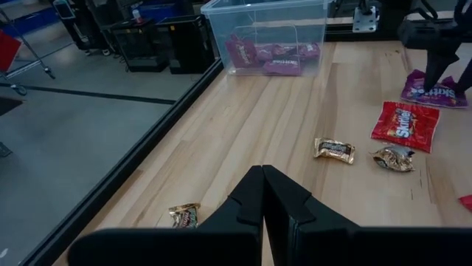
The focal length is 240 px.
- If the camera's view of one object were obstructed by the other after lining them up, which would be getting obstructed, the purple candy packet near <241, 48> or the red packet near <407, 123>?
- The purple candy packet.
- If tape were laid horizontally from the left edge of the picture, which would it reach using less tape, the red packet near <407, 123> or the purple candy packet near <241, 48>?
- The purple candy packet.
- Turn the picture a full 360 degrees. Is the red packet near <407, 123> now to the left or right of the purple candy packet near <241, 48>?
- Right.
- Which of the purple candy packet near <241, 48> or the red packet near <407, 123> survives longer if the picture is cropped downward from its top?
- The red packet.
